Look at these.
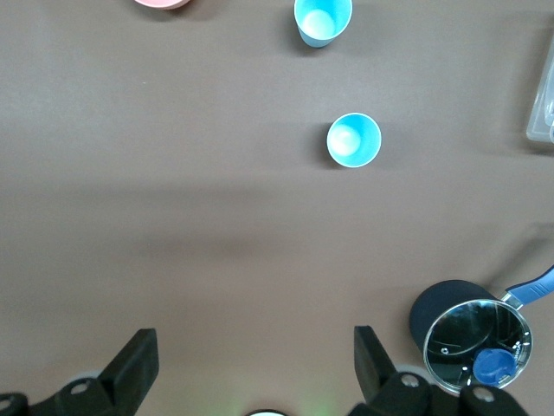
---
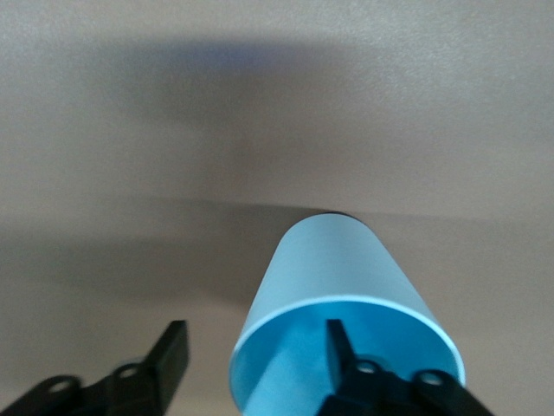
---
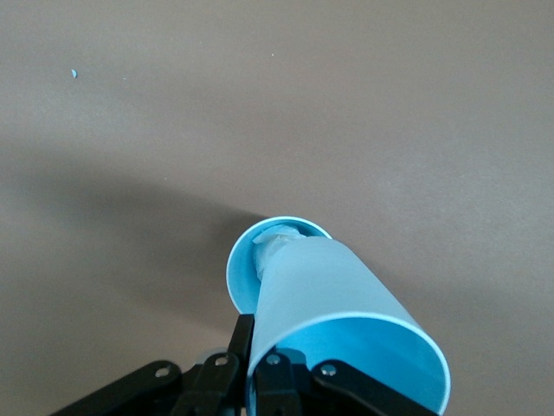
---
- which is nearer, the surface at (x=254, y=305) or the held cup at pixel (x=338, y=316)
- the held cup at pixel (x=338, y=316)
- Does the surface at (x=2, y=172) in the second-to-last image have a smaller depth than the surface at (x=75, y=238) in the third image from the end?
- yes
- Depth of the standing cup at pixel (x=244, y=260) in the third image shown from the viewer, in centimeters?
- 26.0cm
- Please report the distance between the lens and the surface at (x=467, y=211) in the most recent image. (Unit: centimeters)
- 28.4cm
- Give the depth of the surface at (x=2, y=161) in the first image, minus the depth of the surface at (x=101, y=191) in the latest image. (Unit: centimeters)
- 27.2cm
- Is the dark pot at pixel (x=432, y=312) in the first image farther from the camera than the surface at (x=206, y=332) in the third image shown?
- yes
